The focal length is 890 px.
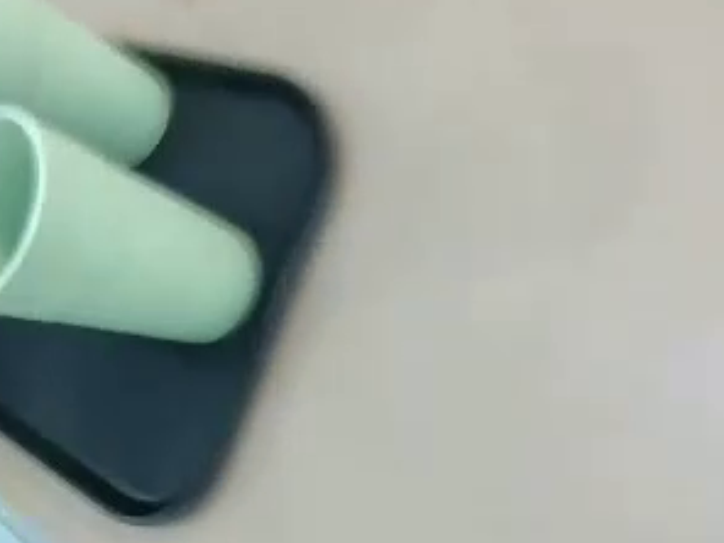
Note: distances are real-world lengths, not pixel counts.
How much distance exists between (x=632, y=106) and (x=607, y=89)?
0.048 feet

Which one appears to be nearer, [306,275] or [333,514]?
[333,514]

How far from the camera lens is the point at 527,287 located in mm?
398

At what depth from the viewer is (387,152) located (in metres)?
0.449

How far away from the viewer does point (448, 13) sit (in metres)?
0.451

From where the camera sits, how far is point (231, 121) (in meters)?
0.500

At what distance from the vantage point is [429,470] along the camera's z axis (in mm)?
398

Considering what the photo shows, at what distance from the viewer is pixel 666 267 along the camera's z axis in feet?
1.213

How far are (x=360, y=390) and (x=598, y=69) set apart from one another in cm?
19.1

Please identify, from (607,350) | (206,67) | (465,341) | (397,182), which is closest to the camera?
(607,350)

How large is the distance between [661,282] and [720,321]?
3.1 cm

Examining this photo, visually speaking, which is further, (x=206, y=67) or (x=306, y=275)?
(x=206, y=67)

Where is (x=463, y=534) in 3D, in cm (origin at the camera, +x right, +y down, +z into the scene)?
(4.7, 11.5, 38.3)

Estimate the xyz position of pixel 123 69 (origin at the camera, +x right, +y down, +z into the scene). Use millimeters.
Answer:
(-131, -118, 489)

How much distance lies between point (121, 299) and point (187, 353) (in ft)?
0.329

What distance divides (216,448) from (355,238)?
0.130m

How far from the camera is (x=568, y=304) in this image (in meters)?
0.386

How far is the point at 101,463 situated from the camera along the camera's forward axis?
492 mm

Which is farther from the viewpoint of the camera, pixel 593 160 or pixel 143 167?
pixel 143 167

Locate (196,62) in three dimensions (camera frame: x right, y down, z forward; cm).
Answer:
(-9.1, -12.3, 50.2)

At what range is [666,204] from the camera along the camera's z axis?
376 millimetres

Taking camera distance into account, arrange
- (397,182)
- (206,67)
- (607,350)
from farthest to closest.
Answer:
(206,67), (397,182), (607,350)

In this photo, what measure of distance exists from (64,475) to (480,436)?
251mm
